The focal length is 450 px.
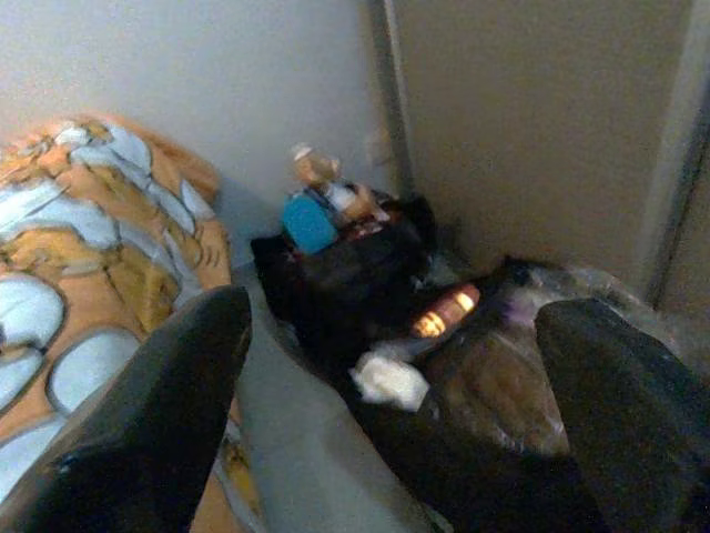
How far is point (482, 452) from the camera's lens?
0.535 m

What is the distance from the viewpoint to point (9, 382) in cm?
31.7

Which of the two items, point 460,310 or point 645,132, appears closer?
point 645,132

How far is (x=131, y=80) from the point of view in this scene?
913 millimetres

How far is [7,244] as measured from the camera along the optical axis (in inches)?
17.83

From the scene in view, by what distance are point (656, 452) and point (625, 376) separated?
1.2 centimetres

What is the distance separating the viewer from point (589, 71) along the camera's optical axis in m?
0.567

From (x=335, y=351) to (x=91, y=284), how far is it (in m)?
0.461

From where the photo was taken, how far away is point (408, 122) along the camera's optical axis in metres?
1.068

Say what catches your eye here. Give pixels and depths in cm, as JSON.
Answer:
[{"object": "white crumpled scrap", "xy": [387, 381], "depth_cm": 65.6}, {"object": "orange wrapper", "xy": [442, 310], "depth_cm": 78.0}, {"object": "black bag", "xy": [345, 260], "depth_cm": 88.7}]

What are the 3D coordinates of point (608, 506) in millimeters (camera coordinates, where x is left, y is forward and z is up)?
(-41, 75, -40)

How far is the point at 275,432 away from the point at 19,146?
69.4 cm

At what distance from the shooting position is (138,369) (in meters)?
0.068

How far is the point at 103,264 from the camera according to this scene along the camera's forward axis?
49.9cm

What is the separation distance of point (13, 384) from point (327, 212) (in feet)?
2.228

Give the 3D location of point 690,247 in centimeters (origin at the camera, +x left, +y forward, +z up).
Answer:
(-41.7, 57.1, 2.5)

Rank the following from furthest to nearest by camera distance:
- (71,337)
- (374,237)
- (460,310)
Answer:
(374,237)
(460,310)
(71,337)

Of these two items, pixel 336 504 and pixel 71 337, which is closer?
pixel 71 337
